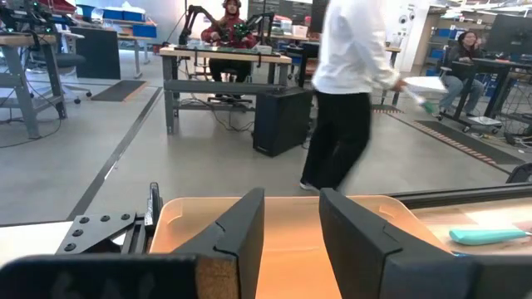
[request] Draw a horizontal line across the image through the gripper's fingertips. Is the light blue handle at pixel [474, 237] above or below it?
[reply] Below.
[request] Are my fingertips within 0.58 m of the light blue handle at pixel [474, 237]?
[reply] Yes.
